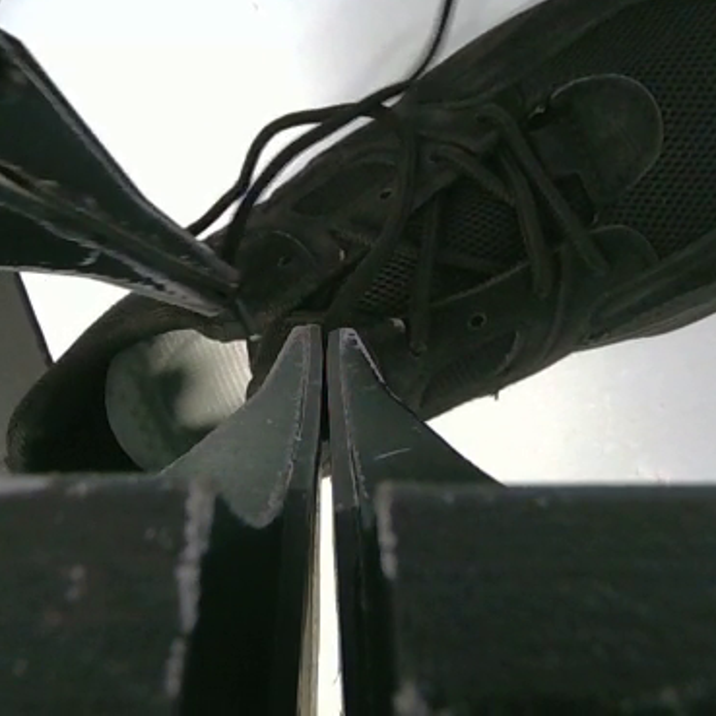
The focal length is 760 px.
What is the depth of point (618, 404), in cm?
24.4
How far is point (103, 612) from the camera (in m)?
0.031
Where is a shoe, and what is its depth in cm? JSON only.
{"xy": [631, 154], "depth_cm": 17.1}
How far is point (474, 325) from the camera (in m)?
0.175
